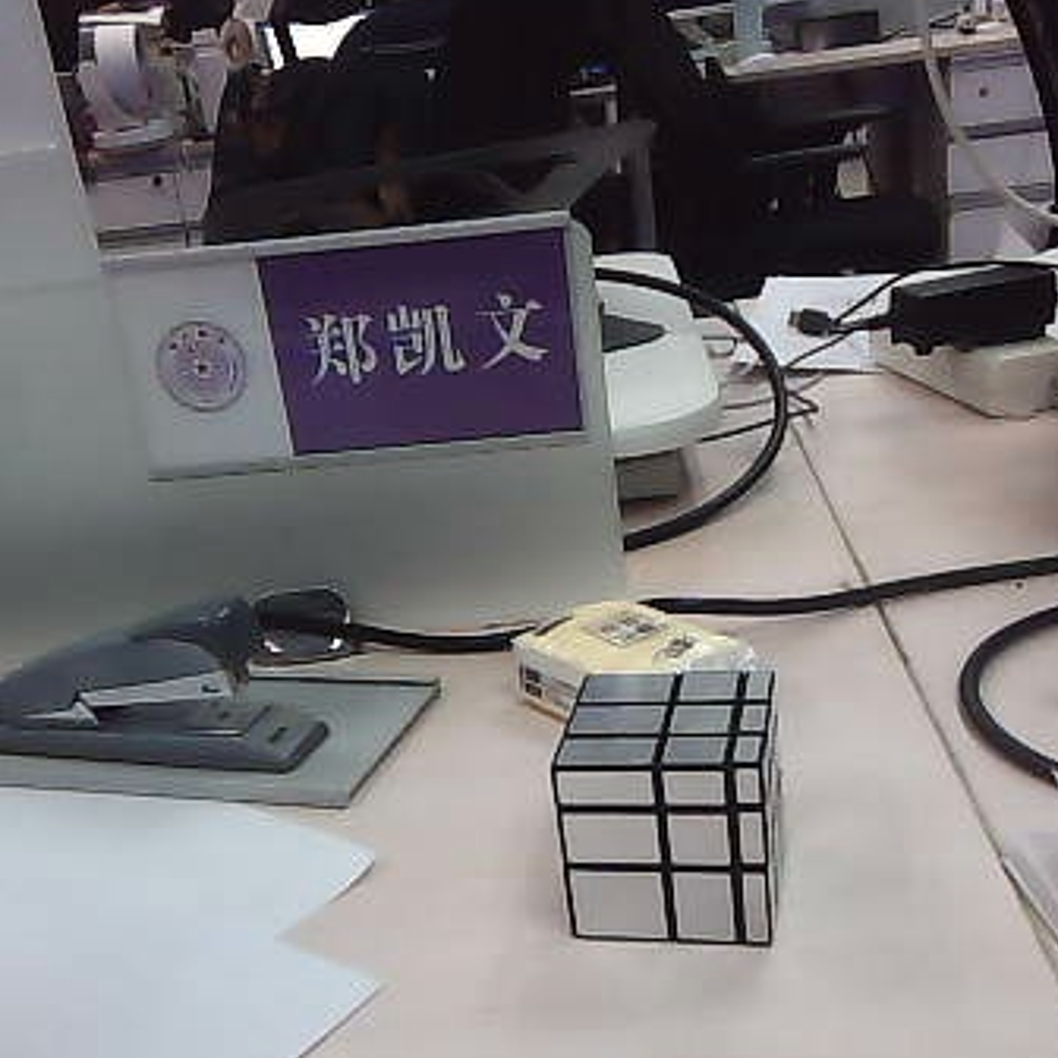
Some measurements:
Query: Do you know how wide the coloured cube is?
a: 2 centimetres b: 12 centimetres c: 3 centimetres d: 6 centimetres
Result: d: 6 centimetres
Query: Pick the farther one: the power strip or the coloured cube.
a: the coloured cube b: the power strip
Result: b: the power strip
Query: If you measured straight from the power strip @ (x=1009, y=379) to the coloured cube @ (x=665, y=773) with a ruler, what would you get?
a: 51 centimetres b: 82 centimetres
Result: a: 51 centimetres
